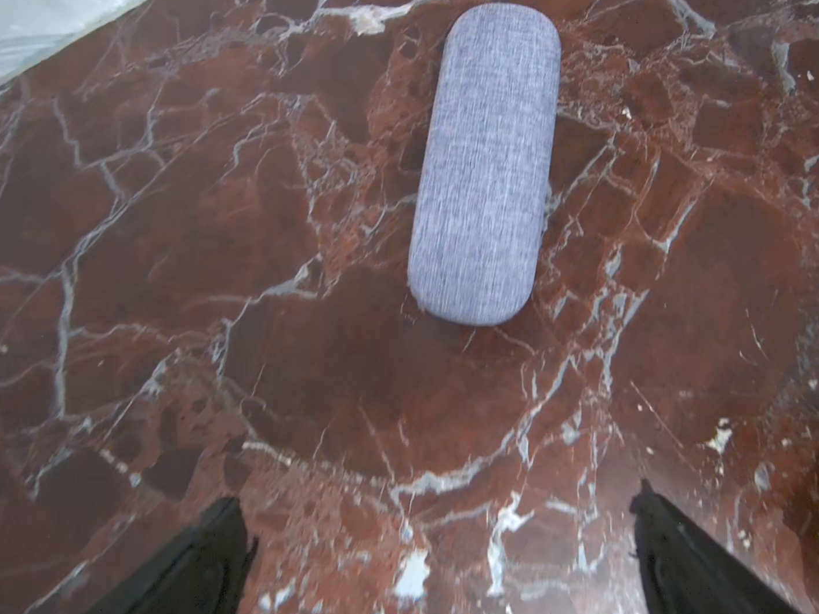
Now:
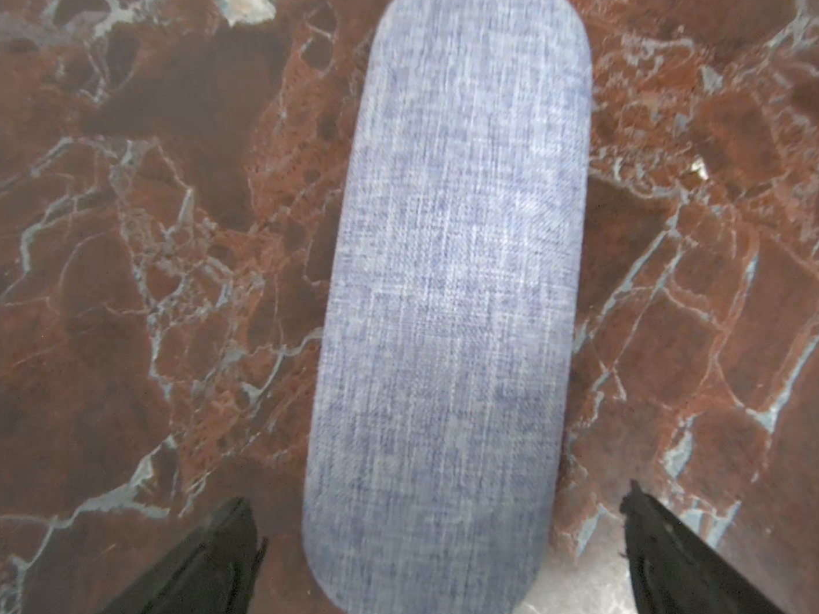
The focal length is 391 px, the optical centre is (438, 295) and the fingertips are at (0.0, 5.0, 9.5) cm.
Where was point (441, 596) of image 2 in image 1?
[480, 290]
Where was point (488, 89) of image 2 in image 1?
[507, 56]
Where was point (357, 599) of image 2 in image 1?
[437, 293]
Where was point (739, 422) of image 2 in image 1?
[649, 247]
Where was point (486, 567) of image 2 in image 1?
[503, 276]
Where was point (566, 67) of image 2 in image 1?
[547, 48]
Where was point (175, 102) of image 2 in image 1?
[325, 75]
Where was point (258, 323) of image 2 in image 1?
[372, 193]
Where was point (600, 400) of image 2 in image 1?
[568, 235]
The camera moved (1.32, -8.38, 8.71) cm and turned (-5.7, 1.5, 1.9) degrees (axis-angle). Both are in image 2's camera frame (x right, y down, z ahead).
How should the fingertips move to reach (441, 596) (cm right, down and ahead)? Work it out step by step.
In image 1: (480, 290)
Lens distortion: small
Without the rotation = (480, 290) rotated by (5.7, -1.5, -1.9) degrees = (469, 250)
Parallax in y = 250 - 596 = -346 px
Pixels from centre = 250 - 295 = -45 px
Depth = (focal length × move down - pixels from centre × move ahead) / parallax = (391 × (-8.38) - (-45) × 8.71) / (-346) = (-3276.58 - (-391.95)) / (-346) = -2884.63 / (-346) = 8.3 cm
Right of the camera ≈ 0.1 cm
Down from the camera ≈ 6.0 cm
From the fingertips = (right, down, depth) - fingertips = (0.1, 6.0, 8.3) - (0.0, 5.0, 9.5) = (0.1, 1.0, -1.2) cm
Would the fingertips close on that exact spot? yes
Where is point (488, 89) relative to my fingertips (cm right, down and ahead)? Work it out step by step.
In image 1: (507, 56)
Lens distortion: small, but non-square pixels can throw off triangulation
Estimated depth ≈ 9.6 cm
Right of the camera ≈ 1.2 cm
Down from the camera ≈ -4.7 cm
From the fingertips = (right, down, depth) - fingertips = (1.2, -4.7, 9.6) - (0.0, 5.0, 9.5) = (1.2, -9.7, 0.1) cm
Would the fingertips close on that exact spot? no
